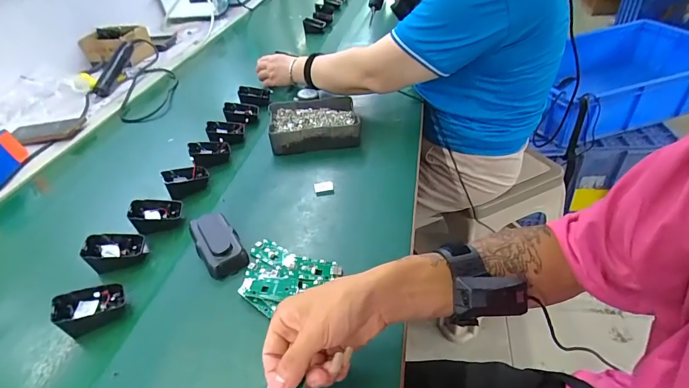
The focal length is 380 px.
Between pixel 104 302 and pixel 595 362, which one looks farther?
pixel 595 362

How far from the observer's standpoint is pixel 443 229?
138.4 cm

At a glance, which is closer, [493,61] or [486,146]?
[493,61]

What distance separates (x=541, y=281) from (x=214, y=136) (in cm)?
58.3

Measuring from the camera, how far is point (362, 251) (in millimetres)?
512

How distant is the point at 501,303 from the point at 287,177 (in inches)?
15.59

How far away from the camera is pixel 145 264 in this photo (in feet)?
1.712

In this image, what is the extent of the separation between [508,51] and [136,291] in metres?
0.688

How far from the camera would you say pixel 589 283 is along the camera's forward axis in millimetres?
365

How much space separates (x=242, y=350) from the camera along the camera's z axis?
1.302ft

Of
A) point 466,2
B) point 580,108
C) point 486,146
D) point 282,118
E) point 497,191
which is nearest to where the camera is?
point 466,2

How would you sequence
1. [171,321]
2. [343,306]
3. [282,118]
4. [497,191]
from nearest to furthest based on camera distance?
[343,306] < [171,321] < [282,118] < [497,191]

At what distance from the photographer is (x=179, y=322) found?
1.406 ft

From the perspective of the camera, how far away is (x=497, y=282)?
33.6 centimetres

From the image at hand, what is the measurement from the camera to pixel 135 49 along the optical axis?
1.115 meters

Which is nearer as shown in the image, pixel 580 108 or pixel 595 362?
pixel 595 362

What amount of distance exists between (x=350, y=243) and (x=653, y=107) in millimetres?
1291

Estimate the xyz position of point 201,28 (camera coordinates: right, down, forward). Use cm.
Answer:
(-56.3, -65.1, 149.4)

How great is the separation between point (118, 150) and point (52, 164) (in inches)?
5.34

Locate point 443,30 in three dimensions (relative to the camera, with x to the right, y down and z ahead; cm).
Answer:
(17.0, -28.1, 65.2)

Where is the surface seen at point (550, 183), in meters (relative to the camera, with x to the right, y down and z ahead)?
(0.519, -0.026, 0.957)

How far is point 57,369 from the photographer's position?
63.9 centimetres

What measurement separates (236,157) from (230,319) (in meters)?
0.347
